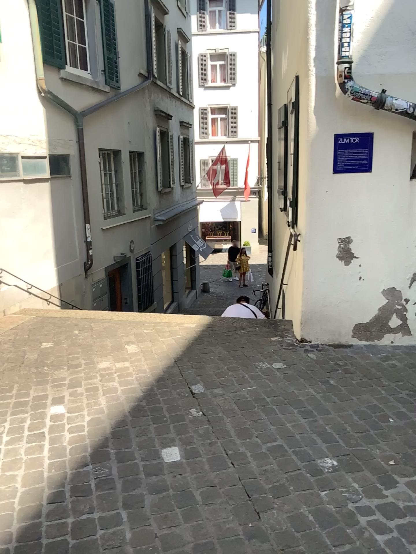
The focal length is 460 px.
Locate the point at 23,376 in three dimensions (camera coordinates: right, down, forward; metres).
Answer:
(-1.26, 0.69, 3.15)

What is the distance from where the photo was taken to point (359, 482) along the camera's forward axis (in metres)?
2.09

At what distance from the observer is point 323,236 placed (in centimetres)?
352

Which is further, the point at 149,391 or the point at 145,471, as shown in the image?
the point at 149,391

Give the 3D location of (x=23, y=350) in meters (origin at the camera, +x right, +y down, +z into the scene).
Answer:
(-1.48, 0.60, 3.70)

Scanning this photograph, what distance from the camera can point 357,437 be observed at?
2.43 meters

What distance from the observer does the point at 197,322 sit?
14.4 feet

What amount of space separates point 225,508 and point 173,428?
63cm

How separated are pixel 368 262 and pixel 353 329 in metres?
0.54

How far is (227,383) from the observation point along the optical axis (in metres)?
3.03

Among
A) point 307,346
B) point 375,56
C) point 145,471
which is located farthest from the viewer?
point 307,346

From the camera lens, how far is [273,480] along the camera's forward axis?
2092mm

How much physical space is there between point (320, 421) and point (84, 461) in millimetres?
1269

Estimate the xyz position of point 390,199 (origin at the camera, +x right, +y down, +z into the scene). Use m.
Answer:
(1.34, -0.56, 3.42)

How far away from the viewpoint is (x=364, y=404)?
276cm

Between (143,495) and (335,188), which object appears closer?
(143,495)

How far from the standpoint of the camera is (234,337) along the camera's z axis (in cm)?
395

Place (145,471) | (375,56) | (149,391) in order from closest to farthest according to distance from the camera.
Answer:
(145,471)
(149,391)
(375,56)

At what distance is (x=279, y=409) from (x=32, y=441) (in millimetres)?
1359

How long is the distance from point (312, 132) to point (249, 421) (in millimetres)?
2072

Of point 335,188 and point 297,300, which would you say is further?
point 297,300

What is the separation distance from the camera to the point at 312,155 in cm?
338

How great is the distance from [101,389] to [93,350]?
2.56 ft
